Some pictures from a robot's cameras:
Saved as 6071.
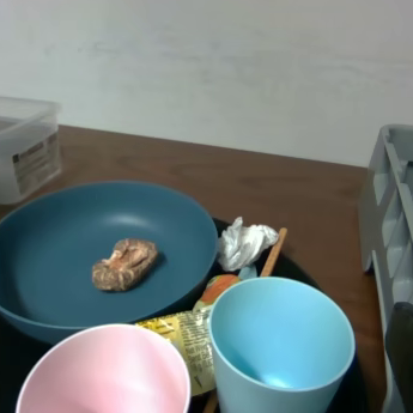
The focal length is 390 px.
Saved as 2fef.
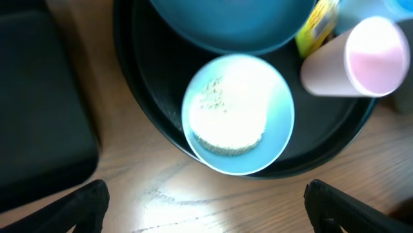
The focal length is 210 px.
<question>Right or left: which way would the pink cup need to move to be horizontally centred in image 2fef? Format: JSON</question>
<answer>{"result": "left"}</answer>
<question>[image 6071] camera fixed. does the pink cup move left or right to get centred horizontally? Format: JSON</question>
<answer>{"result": "right"}</answer>
